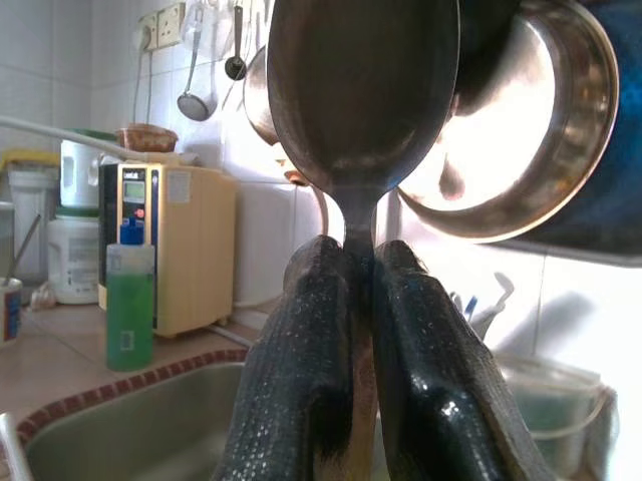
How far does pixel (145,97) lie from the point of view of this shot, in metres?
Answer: Around 0.946 metres
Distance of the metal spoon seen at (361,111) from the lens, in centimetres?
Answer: Around 11.2 centimetres
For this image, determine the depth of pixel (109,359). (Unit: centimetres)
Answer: Around 55.3 centimetres
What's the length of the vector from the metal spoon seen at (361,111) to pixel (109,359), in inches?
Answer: Around 22.7 inches
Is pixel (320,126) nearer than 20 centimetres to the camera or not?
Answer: Yes
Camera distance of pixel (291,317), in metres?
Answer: Around 0.064 metres
